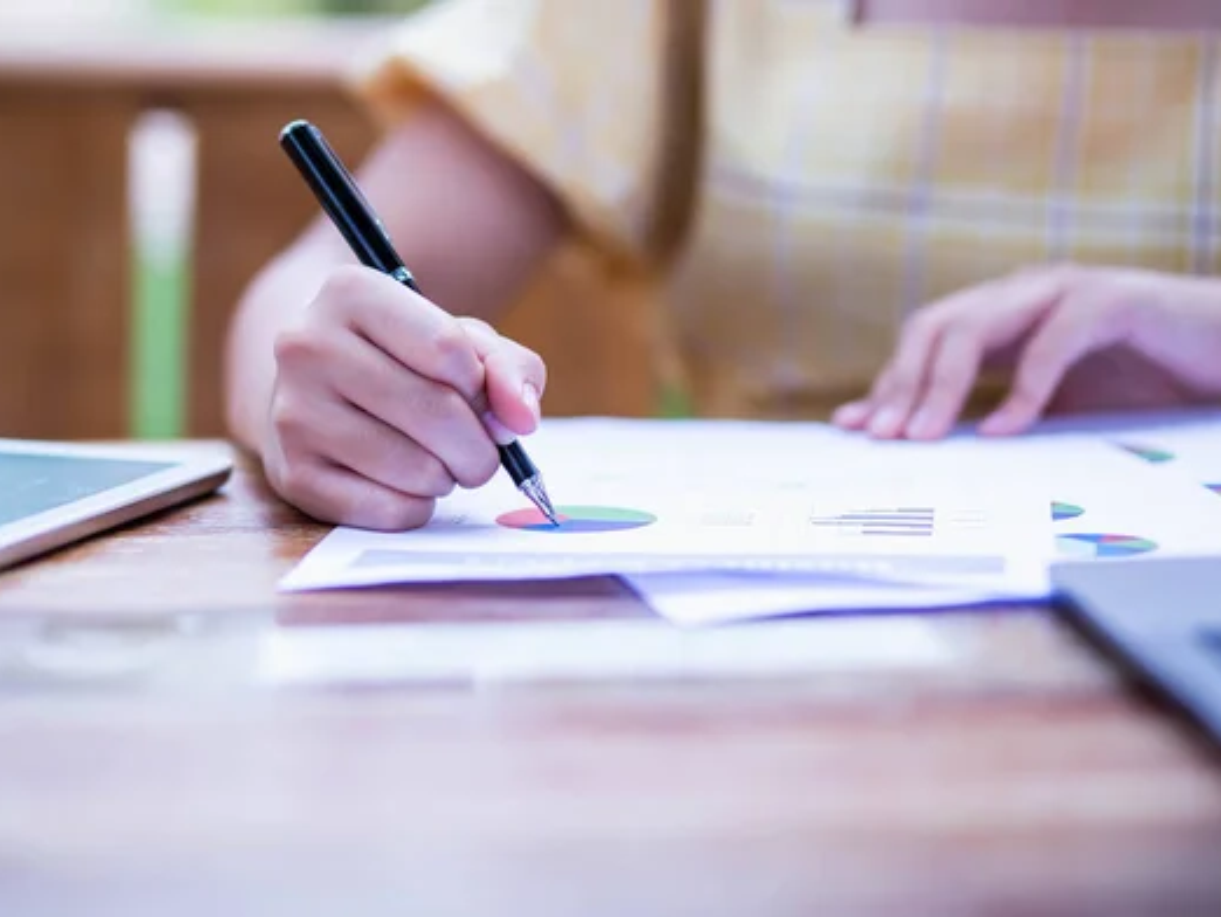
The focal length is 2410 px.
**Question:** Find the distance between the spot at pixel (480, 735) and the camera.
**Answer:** 49.0 centimetres

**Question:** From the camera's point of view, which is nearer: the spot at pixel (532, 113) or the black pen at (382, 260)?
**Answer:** the black pen at (382, 260)

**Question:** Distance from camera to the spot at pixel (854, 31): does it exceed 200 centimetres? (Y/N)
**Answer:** N

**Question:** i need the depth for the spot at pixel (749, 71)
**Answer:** 100.6 centimetres

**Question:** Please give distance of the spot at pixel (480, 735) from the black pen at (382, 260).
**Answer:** 22.8 centimetres

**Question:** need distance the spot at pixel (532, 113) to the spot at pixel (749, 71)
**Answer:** 10.2 centimetres

